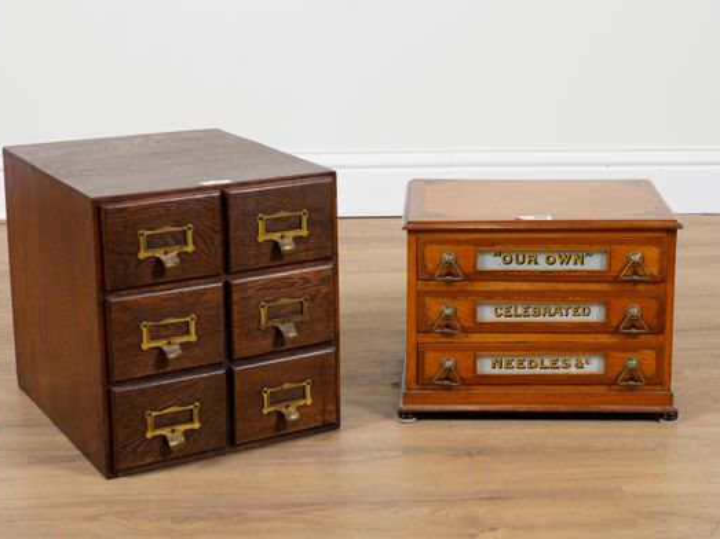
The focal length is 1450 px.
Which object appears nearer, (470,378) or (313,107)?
(470,378)

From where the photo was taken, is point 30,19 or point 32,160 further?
point 30,19

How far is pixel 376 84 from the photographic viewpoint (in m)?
4.86

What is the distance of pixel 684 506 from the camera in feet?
8.38

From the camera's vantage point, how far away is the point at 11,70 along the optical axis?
15.9 ft

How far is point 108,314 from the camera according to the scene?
8.54 feet

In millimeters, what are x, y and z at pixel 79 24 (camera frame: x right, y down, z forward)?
(-924, -808, 4783)

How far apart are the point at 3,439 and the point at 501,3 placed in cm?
253

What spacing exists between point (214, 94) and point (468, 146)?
0.87 m

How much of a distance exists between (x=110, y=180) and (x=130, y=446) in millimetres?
493

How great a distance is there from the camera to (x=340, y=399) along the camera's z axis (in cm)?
306

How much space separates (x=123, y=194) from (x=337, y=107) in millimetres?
2369

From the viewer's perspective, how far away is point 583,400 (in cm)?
296

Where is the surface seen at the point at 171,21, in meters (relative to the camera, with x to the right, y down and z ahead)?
(-0.62, -0.82, 4.77)

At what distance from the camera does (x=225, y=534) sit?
2.46 metres

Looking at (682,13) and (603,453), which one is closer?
(603,453)

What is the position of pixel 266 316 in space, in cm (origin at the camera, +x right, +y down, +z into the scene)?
(-18, 9, 278)

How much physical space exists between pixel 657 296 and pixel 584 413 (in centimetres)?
29

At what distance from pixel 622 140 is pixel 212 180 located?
2.52 m

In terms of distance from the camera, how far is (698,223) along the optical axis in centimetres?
477

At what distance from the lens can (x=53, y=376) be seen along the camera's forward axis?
2922 millimetres
